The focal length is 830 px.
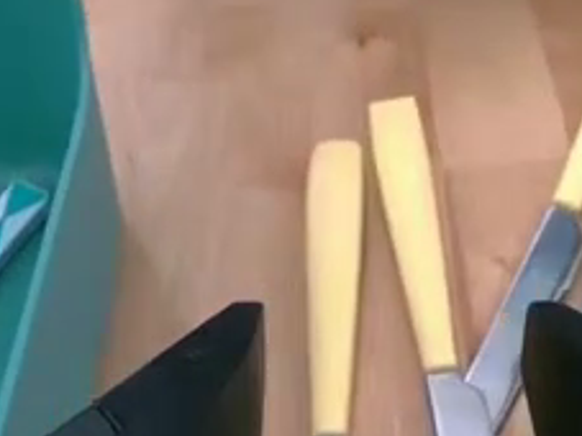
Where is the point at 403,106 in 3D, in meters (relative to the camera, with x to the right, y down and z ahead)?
(0.041, -0.041, 0.301)

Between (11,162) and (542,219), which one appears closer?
(542,219)

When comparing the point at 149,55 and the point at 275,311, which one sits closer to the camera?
the point at 275,311

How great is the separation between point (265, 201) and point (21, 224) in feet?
0.276

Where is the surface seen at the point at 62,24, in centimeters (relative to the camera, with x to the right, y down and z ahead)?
(-7.1, -6.0, 26.0)

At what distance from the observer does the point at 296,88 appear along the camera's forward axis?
0.336 m

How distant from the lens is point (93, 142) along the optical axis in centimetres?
23.3

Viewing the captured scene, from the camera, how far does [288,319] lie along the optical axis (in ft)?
0.874

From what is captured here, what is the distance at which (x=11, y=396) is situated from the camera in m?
0.171

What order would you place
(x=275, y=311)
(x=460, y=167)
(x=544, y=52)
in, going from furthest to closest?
(x=544, y=52)
(x=460, y=167)
(x=275, y=311)

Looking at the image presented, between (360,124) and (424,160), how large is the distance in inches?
1.54

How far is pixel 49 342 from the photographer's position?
19.7 cm

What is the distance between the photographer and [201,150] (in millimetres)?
320

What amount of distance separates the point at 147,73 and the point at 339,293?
0.486ft

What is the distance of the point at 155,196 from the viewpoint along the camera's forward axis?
12.14 inches

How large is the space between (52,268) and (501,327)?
0.437ft

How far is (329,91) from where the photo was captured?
0.332 meters

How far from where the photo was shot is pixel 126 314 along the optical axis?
0.905 ft

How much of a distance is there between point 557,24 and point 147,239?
0.188 metres

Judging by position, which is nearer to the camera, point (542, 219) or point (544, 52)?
point (542, 219)

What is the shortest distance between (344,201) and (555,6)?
142 millimetres

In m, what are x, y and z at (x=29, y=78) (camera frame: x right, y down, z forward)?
(-0.089, -0.047, 0.284)

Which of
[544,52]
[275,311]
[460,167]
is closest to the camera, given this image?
[275,311]
